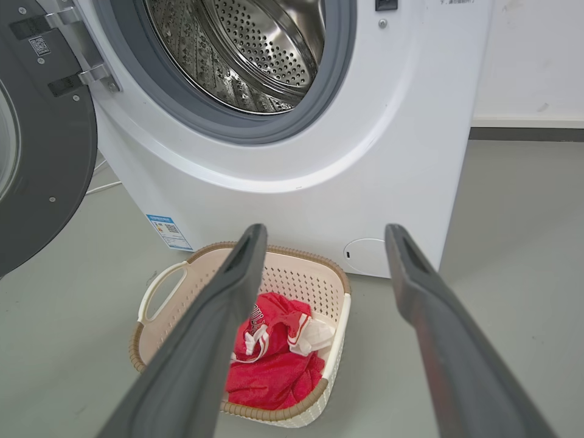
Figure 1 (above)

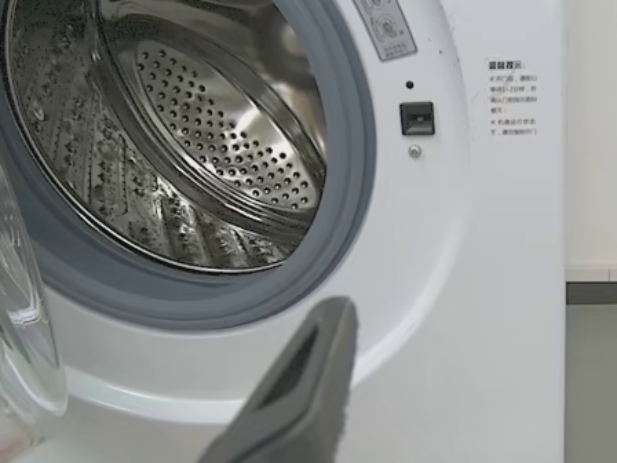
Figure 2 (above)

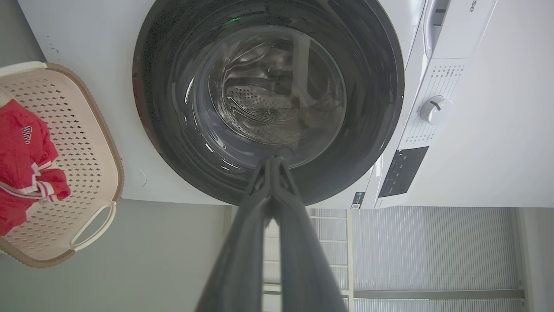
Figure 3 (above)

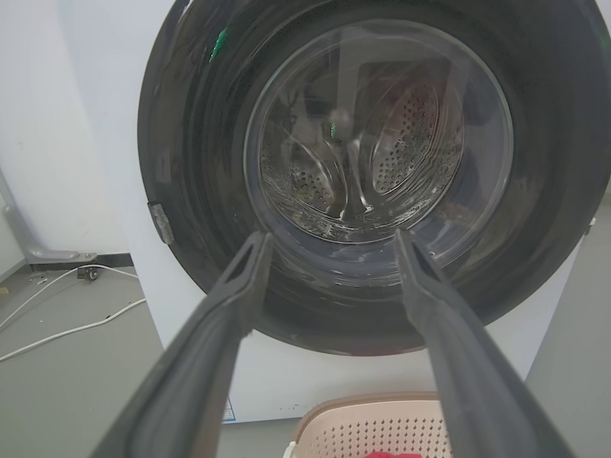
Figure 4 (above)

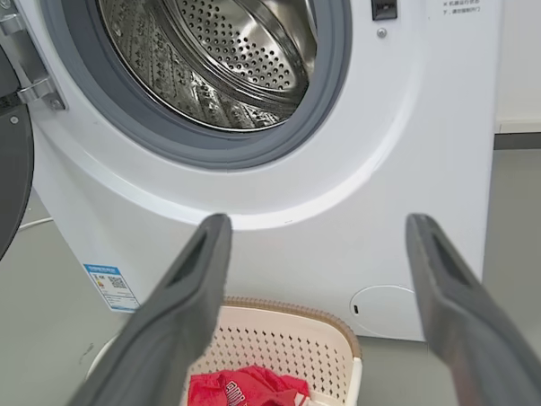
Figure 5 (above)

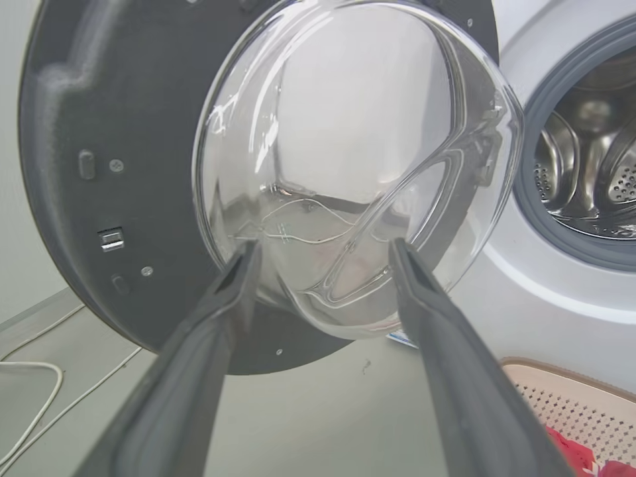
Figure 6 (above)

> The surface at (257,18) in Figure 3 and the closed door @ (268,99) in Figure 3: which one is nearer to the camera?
The surface at (257,18) in Figure 3, I think.
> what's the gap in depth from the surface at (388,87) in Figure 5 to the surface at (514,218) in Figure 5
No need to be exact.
Looks like 398 millimeters.
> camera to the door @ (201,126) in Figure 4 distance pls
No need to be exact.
The door @ (201,126) in Figure 4 sits about 320 millimeters away.
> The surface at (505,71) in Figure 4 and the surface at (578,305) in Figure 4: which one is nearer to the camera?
Going with the surface at (505,71) in Figure 4.
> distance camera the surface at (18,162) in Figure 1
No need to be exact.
Roughly 418 millimeters.
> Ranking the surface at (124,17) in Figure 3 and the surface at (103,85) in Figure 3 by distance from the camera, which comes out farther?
Probably the surface at (103,85) in Figure 3.
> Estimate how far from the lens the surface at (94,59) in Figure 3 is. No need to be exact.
Depth: 406 millimeters.
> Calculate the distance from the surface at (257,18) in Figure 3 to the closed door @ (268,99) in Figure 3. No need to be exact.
approx 169 millimeters
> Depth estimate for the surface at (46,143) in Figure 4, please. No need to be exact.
It's about 942 millimeters away.
